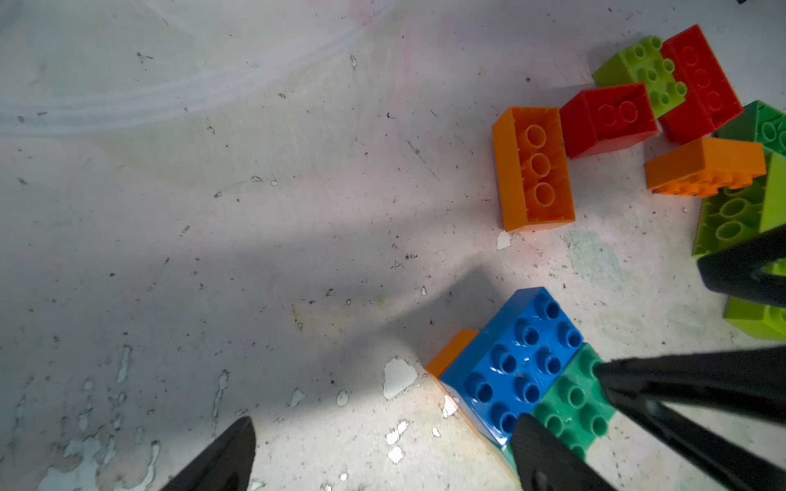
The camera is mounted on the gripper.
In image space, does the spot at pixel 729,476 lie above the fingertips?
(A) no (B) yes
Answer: A
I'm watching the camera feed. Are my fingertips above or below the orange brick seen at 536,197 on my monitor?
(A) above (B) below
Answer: B
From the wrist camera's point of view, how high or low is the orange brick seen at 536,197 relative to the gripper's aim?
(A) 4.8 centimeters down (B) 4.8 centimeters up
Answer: B
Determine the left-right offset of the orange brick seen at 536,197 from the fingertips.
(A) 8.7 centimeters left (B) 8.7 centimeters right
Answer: B
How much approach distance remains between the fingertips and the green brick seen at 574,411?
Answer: 1.9 centimeters
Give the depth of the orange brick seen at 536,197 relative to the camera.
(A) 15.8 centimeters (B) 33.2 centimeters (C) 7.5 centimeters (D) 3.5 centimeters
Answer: A
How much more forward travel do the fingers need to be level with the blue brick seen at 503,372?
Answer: 2.1 centimeters
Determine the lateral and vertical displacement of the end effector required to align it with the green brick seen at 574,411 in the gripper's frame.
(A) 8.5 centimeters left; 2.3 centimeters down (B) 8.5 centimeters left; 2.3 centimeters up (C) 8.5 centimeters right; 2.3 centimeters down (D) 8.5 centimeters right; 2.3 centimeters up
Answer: C
